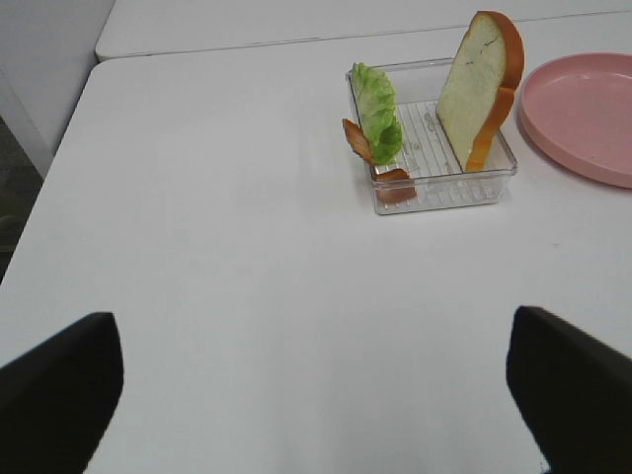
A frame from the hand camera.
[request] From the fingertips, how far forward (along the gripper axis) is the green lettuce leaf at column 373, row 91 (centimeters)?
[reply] 41.2
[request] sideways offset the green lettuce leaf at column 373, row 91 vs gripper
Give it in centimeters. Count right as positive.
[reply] 6.7
